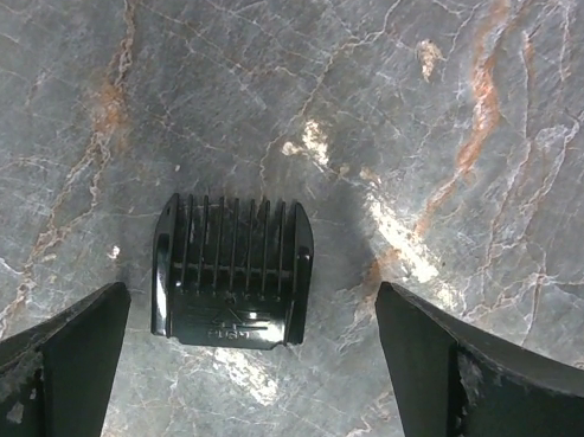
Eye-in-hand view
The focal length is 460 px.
### Compare the depth of the spot at pixel <5, 85> and the spot at pixel <456, 313>; which is closer to the camera?
Should be the spot at pixel <5, 85>.

### What's the z-distance of the spot at pixel <565, 319> from the camera?
The camera is 167 mm from the spot at pixel <565, 319>.

### Estimate the distance between the camera and the spot at pixel <566, 315>.
Somewhere near 167 mm.

### Measure the straight-line distance from the spot at pixel <5, 85> to the spot at pixel <565, 319>.
Straight line: 198 mm.

### Please tell me the depth of the spot at pixel <12, 327> as seen from the camera.
Maybe 149 mm.

### Can you tell how far the spot at pixel <352, 296> is from the camera?
Close to 157 mm.

### How far away from the viewer does the spot at pixel <481, 213> sit?
154 mm.

